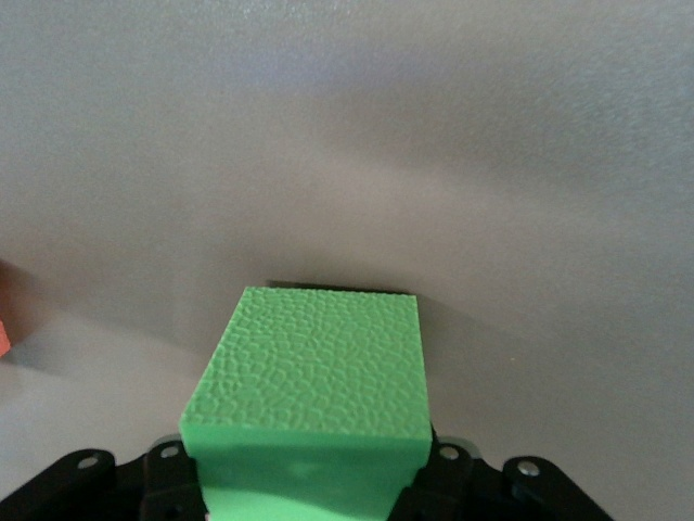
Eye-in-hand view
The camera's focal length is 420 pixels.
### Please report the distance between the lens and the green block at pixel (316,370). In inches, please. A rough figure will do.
about 4 in

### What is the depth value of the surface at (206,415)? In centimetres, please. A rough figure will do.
about 10 cm

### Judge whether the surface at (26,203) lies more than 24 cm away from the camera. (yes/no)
no

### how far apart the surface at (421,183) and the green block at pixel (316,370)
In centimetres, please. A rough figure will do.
about 7 cm

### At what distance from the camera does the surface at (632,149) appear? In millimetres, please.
about 117 mm

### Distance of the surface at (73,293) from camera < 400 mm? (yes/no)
yes

